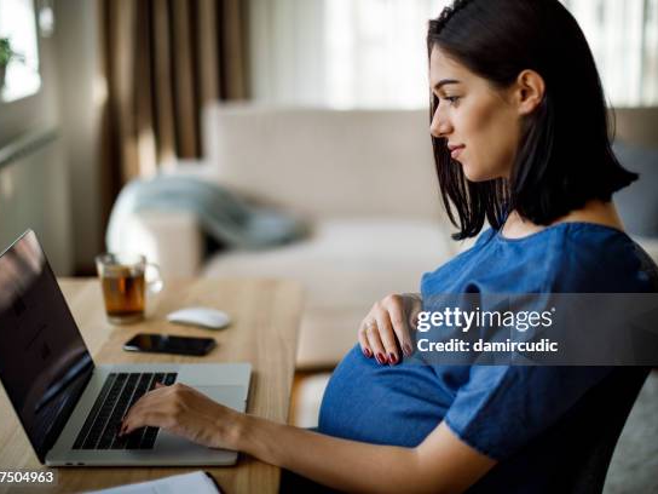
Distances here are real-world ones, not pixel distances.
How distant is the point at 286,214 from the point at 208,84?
3.04ft

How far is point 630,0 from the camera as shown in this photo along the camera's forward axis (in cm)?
384

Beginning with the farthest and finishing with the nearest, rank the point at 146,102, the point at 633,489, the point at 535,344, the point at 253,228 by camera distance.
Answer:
the point at 146,102
the point at 253,228
the point at 633,489
the point at 535,344

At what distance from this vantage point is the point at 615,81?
394 cm

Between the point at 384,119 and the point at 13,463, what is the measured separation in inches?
96.2

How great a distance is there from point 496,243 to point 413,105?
3064 millimetres

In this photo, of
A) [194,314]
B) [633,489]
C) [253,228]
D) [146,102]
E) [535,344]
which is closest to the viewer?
[535,344]

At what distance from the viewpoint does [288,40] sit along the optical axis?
3.90m

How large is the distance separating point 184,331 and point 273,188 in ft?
6.15

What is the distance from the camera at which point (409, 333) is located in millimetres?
1116

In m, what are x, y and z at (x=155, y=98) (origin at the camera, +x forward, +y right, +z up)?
(3.80, -0.75, 0.64)

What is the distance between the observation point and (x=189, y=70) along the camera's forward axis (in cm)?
372

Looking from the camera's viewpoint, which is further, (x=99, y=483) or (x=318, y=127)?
(x=318, y=127)

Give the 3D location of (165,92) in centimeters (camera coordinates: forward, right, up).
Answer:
(374, -69, 65)

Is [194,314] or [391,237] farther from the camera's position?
[391,237]

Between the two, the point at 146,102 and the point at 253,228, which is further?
the point at 146,102

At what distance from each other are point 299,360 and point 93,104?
170 cm

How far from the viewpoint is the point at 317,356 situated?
8.79 feet

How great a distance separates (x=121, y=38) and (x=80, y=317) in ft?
8.21

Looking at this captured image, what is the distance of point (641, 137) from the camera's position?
3165 mm

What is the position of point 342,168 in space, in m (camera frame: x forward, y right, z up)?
(3.19, 0.05, 0.28)

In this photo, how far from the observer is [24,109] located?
3065 millimetres

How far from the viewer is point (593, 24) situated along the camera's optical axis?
3.86 metres
